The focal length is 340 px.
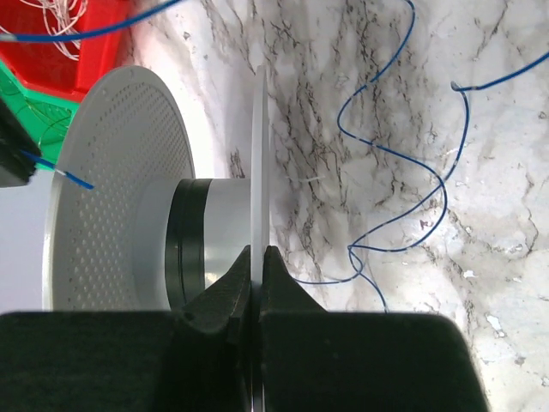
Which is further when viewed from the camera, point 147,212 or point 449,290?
point 449,290

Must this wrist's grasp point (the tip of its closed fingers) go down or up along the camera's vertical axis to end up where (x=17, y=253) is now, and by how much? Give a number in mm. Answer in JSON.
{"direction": "down", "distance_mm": 46}

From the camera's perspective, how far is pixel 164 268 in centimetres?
15.6

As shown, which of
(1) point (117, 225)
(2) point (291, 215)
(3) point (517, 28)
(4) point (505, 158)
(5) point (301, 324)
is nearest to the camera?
(5) point (301, 324)

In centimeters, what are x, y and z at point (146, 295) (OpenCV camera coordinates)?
(-6.2, 4.1, 15.9)

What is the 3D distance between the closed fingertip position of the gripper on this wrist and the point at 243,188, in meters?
0.04

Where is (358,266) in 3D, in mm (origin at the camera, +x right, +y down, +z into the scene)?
(69, 48, 287)

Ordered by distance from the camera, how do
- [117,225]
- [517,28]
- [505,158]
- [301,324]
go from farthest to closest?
1. [505,158]
2. [517,28]
3. [117,225]
4. [301,324]

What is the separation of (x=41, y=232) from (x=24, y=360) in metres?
0.60

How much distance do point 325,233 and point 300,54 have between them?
0.472ft

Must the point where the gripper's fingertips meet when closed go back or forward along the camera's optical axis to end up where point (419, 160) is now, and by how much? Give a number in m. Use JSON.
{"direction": "forward", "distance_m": 0.072}

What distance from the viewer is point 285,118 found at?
265 mm

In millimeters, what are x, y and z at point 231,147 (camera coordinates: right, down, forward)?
(-42, -58, 310)

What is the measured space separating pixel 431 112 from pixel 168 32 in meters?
0.23

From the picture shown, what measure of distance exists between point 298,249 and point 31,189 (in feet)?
1.41

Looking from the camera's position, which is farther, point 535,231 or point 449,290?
point 449,290

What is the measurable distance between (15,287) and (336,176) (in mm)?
528

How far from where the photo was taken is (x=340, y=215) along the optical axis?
0.27m

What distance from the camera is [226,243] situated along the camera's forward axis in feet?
0.50

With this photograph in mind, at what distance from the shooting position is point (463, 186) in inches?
8.38

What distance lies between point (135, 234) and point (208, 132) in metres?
0.18

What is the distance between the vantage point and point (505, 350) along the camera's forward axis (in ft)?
0.80

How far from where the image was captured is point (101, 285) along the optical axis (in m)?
0.13

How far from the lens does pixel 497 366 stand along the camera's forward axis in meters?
0.25

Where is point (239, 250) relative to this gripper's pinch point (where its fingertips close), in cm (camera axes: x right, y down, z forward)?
(-1.0, -0.1, 0.2)

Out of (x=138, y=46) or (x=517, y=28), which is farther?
(x=138, y=46)

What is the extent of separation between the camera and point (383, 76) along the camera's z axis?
0.21 metres
